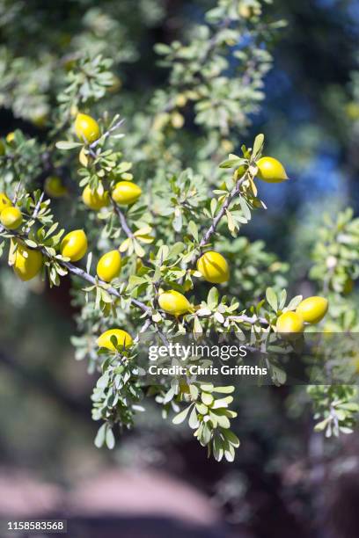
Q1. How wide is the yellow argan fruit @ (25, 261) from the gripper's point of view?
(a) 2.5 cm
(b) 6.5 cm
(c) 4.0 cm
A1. (a) 2.5 cm

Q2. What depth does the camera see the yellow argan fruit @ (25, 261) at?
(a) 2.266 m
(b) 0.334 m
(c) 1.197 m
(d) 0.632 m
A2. (d) 0.632 m

